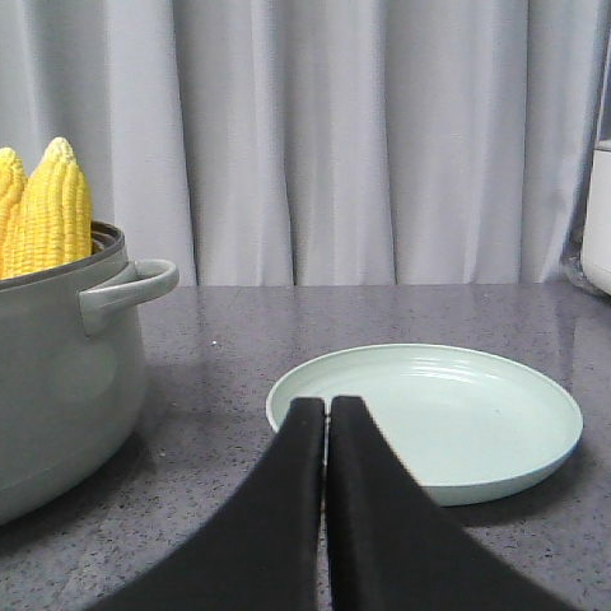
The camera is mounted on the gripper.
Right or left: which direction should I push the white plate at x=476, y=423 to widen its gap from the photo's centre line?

Right.

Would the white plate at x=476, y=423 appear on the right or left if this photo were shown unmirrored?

Right.

